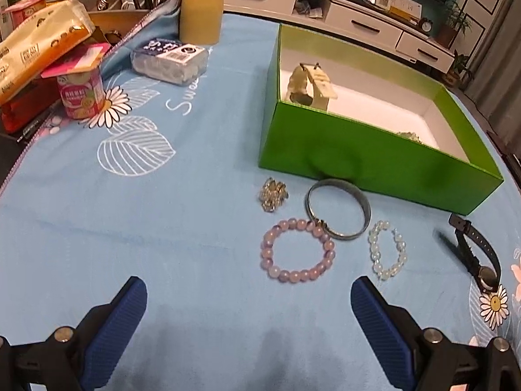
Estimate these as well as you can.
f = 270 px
Query: In standard image coordinates, where y grows downward, which of the sparkly brooch or the yellow jar has the smaller y value?
[A] the yellow jar
[B] the sparkly brooch
Result: [A]
Query: Would light from a torch held at the yellow jar have to travel left or right across the picture to reach the black watch?
[A] right
[B] left
Result: [A]
Query: If a laser pointer held at the black watch put its dot on the yellow jar, in which direction across the image was it shining, right or left?
[A] right
[B] left
Result: [B]
Query: Two claims: the pink cup is to the left of the sparkly brooch, or the pink cup is to the right of the sparkly brooch, from the camera's view. Which direction appears in the false claim: left or right?
[A] right
[B] left
Result: [A]
Query: If you cut the photo in half but wanted to keep the pink cup, which half would you keep, left or right?
[A] left
[B] right
Result: [A]
Query: For which would a laser rangefinder at the camera measure a shorter light flight time: the pink cup or the yellow jar?
[A] the yellow jar
[B] the pink cup
Result: [B]
